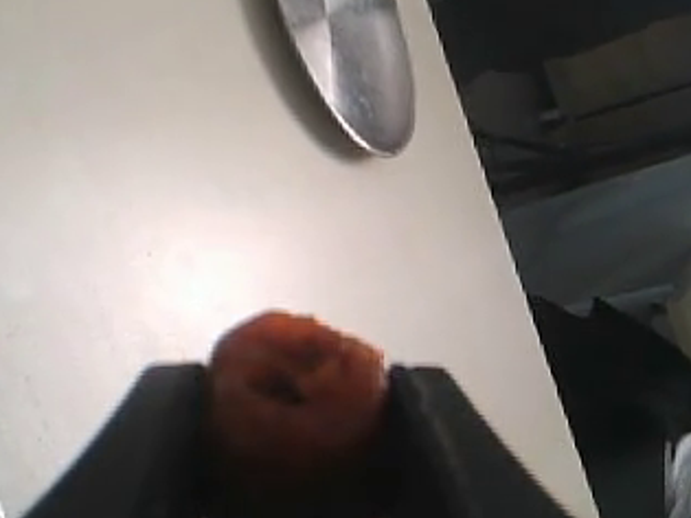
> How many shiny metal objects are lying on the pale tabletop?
There is one shiny metal object on the tabletop.
> Find the depth of pixel (x=134, y=5). Give it in millimetres. A rough figure will do. Answer in JSON.
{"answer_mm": 489}
> Is the spot at pixel (x=343, y=9) further away from the camera than pixel (x=352, y=356)? Answer in JSON.
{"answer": true}
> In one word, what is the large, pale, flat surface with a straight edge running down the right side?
Table
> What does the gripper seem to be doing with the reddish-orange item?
Holding it above a table
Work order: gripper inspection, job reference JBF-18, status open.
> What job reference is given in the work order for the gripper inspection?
The job reference is JBF-18.
